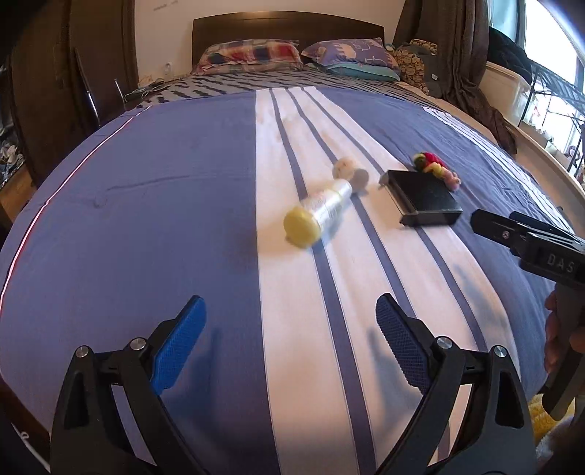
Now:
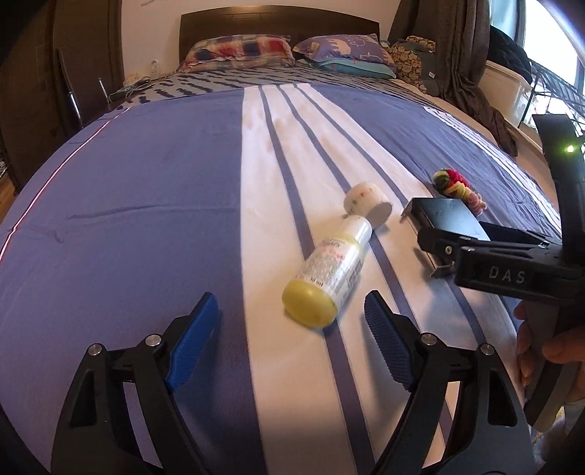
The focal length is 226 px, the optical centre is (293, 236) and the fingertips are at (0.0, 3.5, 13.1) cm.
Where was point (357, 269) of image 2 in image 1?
[337, 208]
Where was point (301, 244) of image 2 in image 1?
[299, 198]
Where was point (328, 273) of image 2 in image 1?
[315, 206]
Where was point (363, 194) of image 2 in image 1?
[345, 164]
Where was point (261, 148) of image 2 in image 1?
[271, 138]
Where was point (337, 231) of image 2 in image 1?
[324, 185]
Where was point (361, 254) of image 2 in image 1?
[343, 202]
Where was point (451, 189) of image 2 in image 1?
[428, 168]
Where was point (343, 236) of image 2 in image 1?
[328, 188]
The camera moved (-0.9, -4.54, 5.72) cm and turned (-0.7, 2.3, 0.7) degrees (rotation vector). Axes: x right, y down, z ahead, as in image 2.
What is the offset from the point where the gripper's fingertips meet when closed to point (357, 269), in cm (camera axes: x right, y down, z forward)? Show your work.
In image 1: (337, 208)
Lens distortion: small
With the camera's turn undone = (337, 208) rotated by (0.7, -2.3, -0.7) degrees = (327, 205)
Disparity in y = 205 - 269 = -64 px
Pixels from centre = 205 - 236 = -31 px
Depth = (focal length * move down - pixels from centre * move ahead) / disparity = (226 * (-4.54) - (-31) * 5.72) / (-64) = (-1026.04 - (-177.32)) / (-64) = -848.72 / (-64) = 13.3 cm
Right of the camera = (x - centre x) * depth / focal length = (357 - 293) * 13.3 / 226 = 3.8 cm
Down from the camera = (y - centre y) * depth / focal length = (269 - 236) * 13.3 / 226 = 1.9 cm
From the fingertips = (right, down, depth) - fingertips = (3.8, 1.9, 13.3) - (0.0, 3.5, 13.1) = (3.8, -1.6, 0.2) cm
Would closing now pinch that exact spot? maybe
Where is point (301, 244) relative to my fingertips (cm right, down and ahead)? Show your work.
In image 1: (299, 198)
Lens distortion: small
With the camera's turn undone = (299, 198) rotated by (0.7, -2.3, -0.7) degrees = (289, 195)
Disparity in y = 195 - 244 = -49 px
Pixels from centre = 195 - 236 = -41 px
Depth = (focal length * move down - pixels from centre * move ahead) / disparity = (226 * (-4.54) - (-41) * 5.72) / (-49) = (-1026.04 - (-234.52)) / (-49) = -791.52 / (-49) = 16.2 cm
Right of the camera = (x - centre x) * depth / focal length = (301 - 293) * 16.2 / 226 = 0.6 cm
Down from the camera = (y - centre y) * depth / focal length = (244 - 236) * 16.2 / 226 = 0.6 cm
From the fingertips = (right, down, depth) - fingertips = (0.6, 0.6, 16.2) - (0.0, 3.5, 13.1) = (0.6, -2.9, 3.1) cm
Would closing now pinch that exact spot? no
